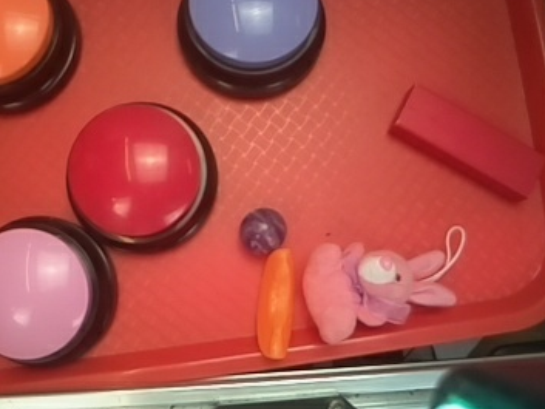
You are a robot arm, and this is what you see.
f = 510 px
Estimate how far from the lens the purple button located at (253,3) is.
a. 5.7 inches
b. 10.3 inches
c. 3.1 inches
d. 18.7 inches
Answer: b
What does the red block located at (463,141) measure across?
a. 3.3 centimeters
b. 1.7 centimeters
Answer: a
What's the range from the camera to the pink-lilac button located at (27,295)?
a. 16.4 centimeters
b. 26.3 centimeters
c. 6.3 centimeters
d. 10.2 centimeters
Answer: b
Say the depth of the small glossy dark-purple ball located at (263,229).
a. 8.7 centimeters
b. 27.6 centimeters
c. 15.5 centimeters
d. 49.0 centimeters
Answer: b
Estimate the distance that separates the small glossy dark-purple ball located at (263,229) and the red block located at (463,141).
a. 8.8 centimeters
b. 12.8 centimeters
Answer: b
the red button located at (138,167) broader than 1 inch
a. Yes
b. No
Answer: a
